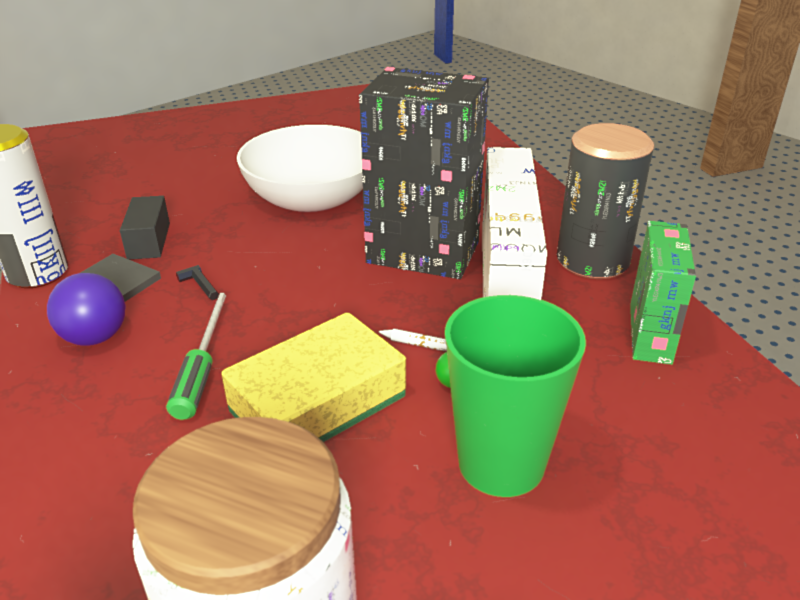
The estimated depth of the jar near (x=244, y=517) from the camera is 282 mm.
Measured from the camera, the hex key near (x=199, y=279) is 662 mm away.
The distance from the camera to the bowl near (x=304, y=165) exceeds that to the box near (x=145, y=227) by 147 mm.
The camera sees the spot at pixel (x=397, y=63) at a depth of 3376 mm.
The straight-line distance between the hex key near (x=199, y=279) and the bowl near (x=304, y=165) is 227 mm.
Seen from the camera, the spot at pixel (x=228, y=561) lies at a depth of 267 mm.
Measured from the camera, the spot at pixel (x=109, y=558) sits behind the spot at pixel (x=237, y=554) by 171 mm.
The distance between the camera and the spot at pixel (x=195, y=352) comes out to 561 mm.
